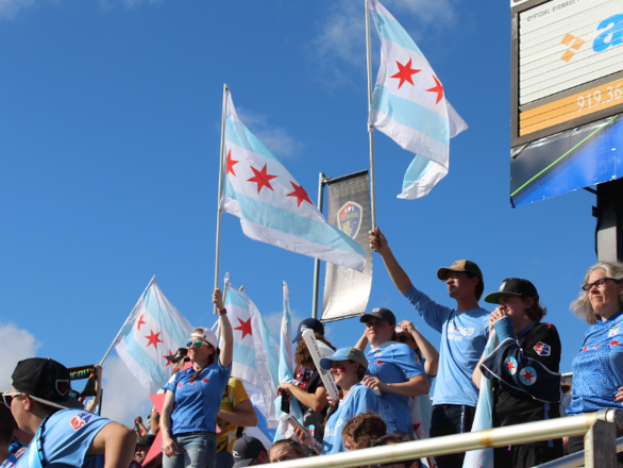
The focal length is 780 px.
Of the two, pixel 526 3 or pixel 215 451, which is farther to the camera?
pixel 526 3

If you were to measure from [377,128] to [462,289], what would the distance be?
2.90m

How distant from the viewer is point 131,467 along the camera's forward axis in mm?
5883

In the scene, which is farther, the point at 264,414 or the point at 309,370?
the point at 264,414

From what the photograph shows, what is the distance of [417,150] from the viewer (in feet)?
26.0

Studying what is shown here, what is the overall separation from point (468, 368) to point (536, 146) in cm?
415

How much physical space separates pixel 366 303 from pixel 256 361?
2188mm

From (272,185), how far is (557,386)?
486cm

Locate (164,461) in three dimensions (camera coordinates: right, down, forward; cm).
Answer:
(-129, 199, 677)

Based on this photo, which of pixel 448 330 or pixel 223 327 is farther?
pixel 223 327

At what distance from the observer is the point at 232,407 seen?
742 centimetres

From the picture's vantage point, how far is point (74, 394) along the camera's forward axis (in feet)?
13.2

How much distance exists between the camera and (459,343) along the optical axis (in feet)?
18.0

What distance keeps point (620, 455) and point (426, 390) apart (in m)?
2.01

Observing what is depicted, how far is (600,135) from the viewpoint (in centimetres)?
819

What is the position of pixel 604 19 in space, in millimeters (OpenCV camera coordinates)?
(3209, -2347, 8563)

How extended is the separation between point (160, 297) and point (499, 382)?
10004 millimetres

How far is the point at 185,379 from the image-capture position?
697 centimetres

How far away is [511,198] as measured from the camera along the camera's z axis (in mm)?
8642

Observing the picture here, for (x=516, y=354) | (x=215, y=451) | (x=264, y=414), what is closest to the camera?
(x=516, y=354)

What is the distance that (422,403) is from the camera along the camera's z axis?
6.41 metres

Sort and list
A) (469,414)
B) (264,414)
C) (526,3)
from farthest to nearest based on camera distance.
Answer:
(264,414)
(526,3)
(469,414)

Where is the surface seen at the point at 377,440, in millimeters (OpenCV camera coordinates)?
(364, 1132, 4233)
